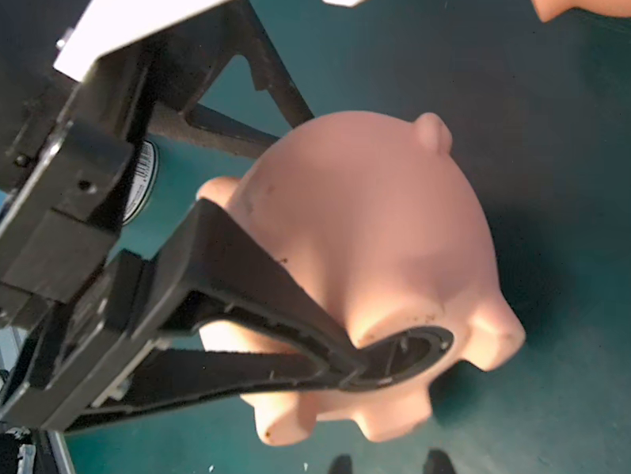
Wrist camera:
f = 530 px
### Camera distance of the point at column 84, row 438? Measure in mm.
It's 420mm away.

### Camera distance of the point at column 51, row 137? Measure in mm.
It's 134mm away.

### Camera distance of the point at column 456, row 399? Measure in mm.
It's 221mm away.

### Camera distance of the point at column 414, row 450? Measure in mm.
It's 229mm away.

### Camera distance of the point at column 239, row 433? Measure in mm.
It's 306mm away.

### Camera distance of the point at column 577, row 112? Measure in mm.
It's 215mm away.

